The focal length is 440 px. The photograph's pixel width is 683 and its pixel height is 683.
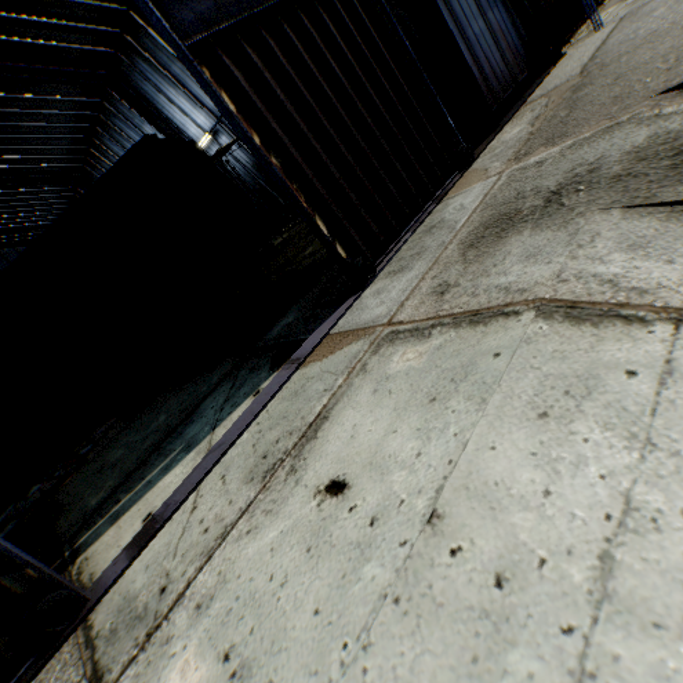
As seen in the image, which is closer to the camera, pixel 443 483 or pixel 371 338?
pixel 443 483

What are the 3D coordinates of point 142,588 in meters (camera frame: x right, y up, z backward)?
(-2.03, -2.54, -4.70)

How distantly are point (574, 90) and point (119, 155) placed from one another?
91.2 feet

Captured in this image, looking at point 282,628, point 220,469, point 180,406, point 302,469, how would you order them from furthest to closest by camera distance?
1. point 180,406
2. point 220,469
3. point 302,469
4. point 282,628

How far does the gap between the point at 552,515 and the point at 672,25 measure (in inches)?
407

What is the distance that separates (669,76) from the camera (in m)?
6.20

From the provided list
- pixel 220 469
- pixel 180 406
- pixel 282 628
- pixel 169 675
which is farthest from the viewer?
pixel 180 406

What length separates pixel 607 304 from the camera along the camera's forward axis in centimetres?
363

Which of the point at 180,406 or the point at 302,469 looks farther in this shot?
the point at 180,406

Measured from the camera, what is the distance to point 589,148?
19.9 ft

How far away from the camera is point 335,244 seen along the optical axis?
758cm

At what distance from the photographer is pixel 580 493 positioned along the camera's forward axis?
2.64 metres

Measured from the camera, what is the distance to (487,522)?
109 inches

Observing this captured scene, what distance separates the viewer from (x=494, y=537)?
105 inches

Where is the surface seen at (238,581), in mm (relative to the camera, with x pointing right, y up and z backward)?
(-852, -2007, -3763)

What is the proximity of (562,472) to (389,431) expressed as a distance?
5.12ft

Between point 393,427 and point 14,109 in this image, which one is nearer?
point 393,427

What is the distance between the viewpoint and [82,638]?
4.72 meters

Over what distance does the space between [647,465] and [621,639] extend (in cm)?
100

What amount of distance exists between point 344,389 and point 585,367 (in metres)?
2.69

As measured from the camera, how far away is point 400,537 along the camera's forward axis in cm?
298

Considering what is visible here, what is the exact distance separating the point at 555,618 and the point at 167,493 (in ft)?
17.6

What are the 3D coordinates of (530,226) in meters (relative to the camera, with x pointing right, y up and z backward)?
(2.36, 1.42, -5.34)
